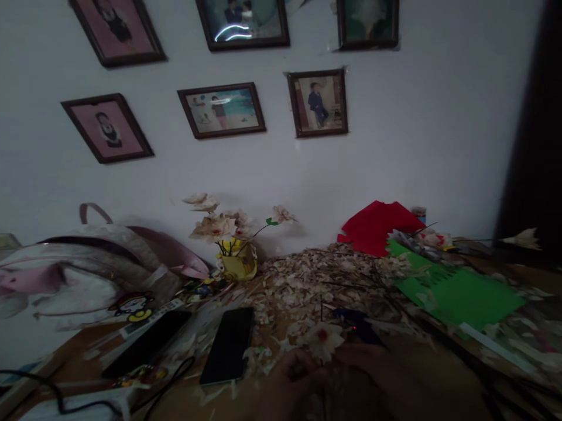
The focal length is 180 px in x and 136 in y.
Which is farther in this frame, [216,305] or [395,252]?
[395,252]

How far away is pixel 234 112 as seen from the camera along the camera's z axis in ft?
1.683

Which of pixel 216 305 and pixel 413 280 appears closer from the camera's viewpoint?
pixel 413 280

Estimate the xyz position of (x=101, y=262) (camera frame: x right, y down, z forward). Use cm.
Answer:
(-37.7, 14.7, 43.7)

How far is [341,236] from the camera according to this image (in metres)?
0.609

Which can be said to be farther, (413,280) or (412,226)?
(412,226)

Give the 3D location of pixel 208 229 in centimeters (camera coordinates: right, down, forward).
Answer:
(-13.7, 4.9, 37.4)

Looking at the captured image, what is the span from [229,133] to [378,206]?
0.563 m

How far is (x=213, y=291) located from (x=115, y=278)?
22.9 centimetres

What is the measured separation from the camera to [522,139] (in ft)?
1.645

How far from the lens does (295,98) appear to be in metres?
0.494

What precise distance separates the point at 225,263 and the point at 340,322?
36.6 cm

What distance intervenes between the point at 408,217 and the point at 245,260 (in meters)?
0.577

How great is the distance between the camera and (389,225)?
2.038 ft

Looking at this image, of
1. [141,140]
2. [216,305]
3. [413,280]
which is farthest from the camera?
[141,140]

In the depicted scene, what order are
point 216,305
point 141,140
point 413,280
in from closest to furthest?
point 413,280, point 216,305, point 141,140

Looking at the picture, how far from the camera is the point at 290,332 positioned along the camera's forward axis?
1.235 ft

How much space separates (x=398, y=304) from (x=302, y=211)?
1.351 ft

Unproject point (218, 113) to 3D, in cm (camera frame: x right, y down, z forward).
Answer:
(-16.7, -35.4, 51.8)

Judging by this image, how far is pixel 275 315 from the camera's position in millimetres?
428

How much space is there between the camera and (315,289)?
473 millimetres

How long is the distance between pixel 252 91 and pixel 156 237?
0.650 m

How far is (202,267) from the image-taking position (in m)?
0.683
